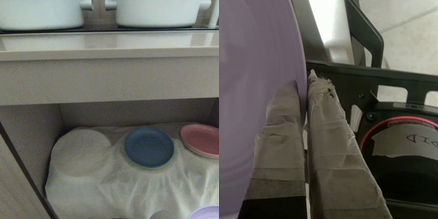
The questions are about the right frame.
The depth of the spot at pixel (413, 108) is twenty-eight centimetres.
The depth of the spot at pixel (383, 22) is sixty-nine centimetres.
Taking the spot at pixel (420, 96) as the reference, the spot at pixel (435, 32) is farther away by thirty-eight centimetres.
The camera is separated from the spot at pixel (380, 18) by sixty-eight centimetres.
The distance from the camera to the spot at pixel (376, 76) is twenty-nine centimetres.
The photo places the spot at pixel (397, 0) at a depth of sixty-six centimetres.
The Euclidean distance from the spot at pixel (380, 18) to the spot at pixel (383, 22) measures one centimetre.
